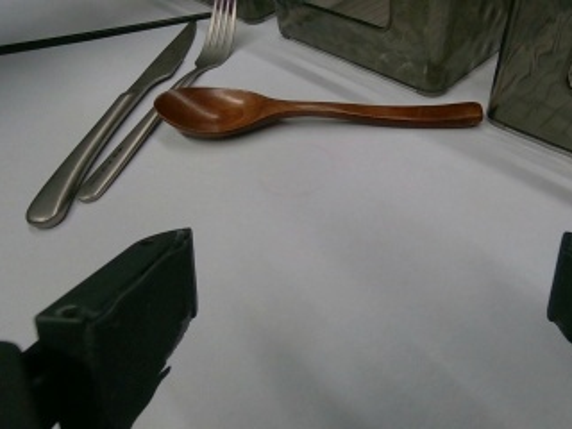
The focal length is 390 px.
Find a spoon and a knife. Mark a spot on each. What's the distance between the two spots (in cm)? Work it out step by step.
Spoon: at (210, 111), depth ≈ 21.6 cm
Knife: at (49, 206), depth ≈ 19.3 cm
Difference in the image plane ≈ 9.1 cm
Depth difference = 21.6 − 19.3 = 2.3 cm
Total distance = √(difference in the image plane² + depth difference²) = √(9.1² + 2.3²) = 9.4 cm
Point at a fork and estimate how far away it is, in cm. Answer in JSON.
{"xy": [217, 43], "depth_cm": 29.5}
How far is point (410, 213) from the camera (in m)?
0.173
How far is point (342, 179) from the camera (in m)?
0.191
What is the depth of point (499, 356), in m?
0.128
